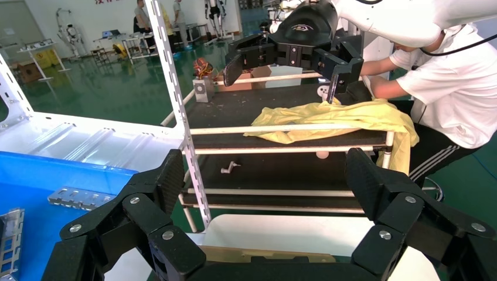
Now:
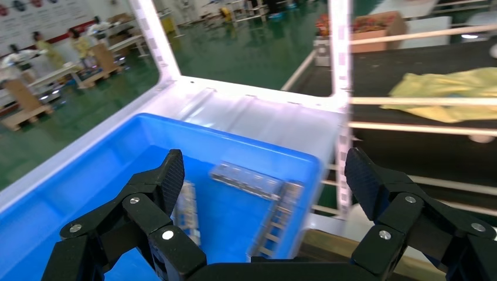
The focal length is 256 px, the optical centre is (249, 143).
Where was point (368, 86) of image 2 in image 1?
[236, 118]
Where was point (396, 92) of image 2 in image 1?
[255, 122]
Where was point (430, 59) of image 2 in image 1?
[282, 96]
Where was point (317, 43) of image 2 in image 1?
[195, 82]
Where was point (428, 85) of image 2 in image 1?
[276, 116]
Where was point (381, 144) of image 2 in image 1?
[256, 166]
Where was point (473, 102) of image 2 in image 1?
[299, 127]
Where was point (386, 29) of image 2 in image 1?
[251, 72]
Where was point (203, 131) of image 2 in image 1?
[40, 160]
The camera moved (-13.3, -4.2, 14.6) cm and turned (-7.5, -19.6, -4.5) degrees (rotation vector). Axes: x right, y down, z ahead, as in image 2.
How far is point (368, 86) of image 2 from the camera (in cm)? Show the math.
In image 1: (236, 118)
Lens distortion: small
Corrected for the turn = (236, 118) rotated by (7.5, 19.6, 4.5) degrees = (330, 84)
Parallax in x = 330 − 368 = -38 px
Pixels from centre = 330 − 249 = 81 px
Depth = (focal length × move right − pixels from centre × move ahead) ÷ parallax = (256 × (-13.3) − 81 × 14.6) ÷ (-38) = (-3404.8 − 1182.6) ÷ (-38) = -4587.4 ÷ (-38) = 120.7 cm
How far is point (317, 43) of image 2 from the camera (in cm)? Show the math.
In image 1: (195, 82)
Lens distortion: small
Corrected for the turn = (195, 82) rotated by (7.5, 19.6, 4.5) degrees = (290, 45)
Parallax in x = 290 − 317 = -27 px
Pixels from centre = 290 − 249 = 41 px
Depth = (focal length × move right − pixels from centre × move ahead) ÷ parallax = (256 × (-13.3) − 41 × 14.6) ÷ (-27) = (-3404.8 − 598.6) ÷ (-27) = -4003.4 ÷ (-27) = 148.3 cm
